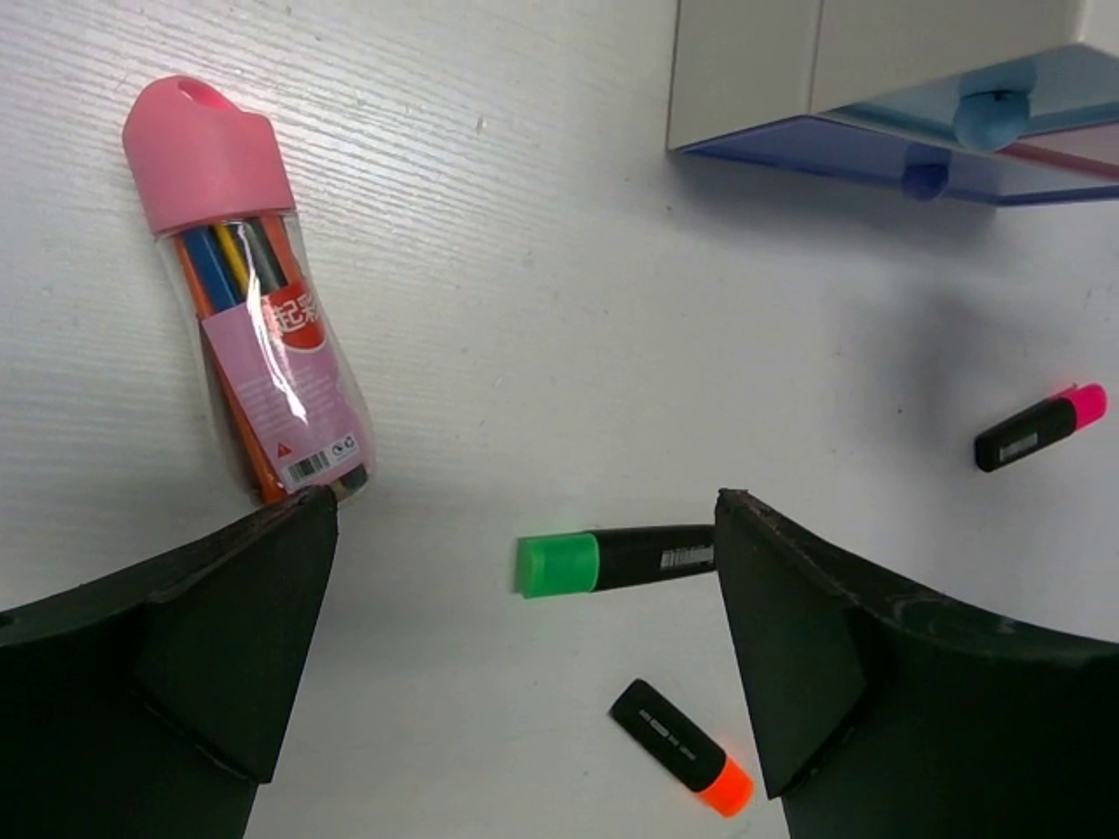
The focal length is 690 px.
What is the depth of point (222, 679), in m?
0.100
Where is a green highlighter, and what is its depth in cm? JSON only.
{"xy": [597, 560], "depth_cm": 30.1}
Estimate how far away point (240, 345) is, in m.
0.203
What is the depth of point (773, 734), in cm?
11.0
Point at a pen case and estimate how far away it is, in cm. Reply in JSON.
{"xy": [289, 415], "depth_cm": 20.9}
